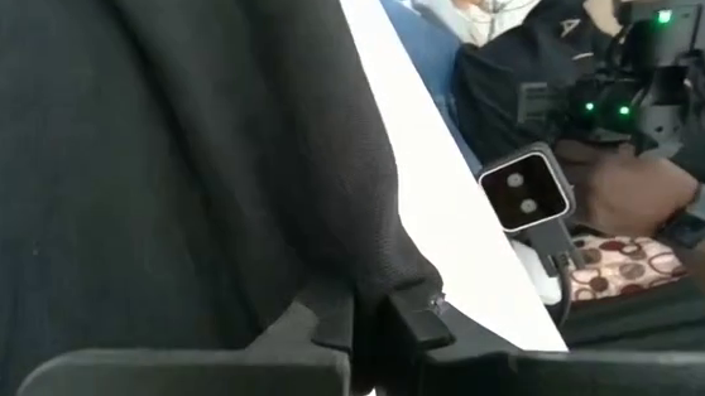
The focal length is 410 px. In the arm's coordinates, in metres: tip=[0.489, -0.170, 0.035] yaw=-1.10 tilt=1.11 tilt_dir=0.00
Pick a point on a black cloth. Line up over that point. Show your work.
Black cloth: pixel (180, 160)
Going straight down, the gripper lands at: (238, 322)
Error right in the picture ≈ -0.037 m
Error up in the picture ≈ 0.049 m
Picture right, in the arm's axes = (cos(yaw), sin(yaw)) = (cos(-1.10), sin(-1.10)) = (0.454, -0.891)
Picture up, in the arm's axes = (-sin(yaw), cos(yaw)) = (0.891, 0.454)
Move = error right × picture right + error up × picture up = -0.037 × (0.454, -0.891) + 0.049 × (0.891, 0.454) = (0.027, 0.055) m
New position = tip + move = (0.489, -0.170) + (0.027, 0.055) = (0.516, -0.115) m
Length of the move = √(0.027² + 0.055²) = 0.061 m
Already lined up (within 0.02 m)? 0.061 ≥ 0.02, so no
